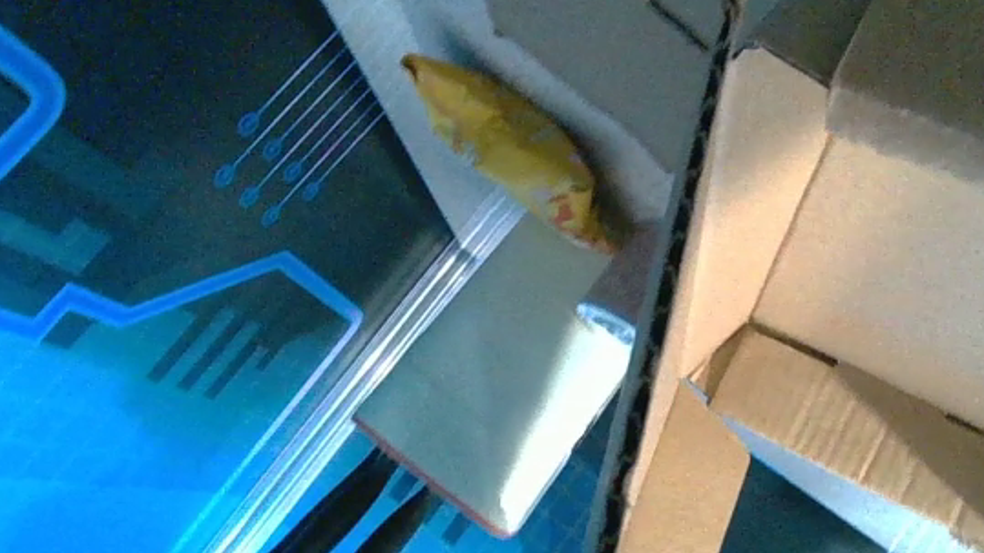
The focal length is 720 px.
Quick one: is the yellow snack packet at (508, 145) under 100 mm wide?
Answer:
Yes
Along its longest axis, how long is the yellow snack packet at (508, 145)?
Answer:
133 mm
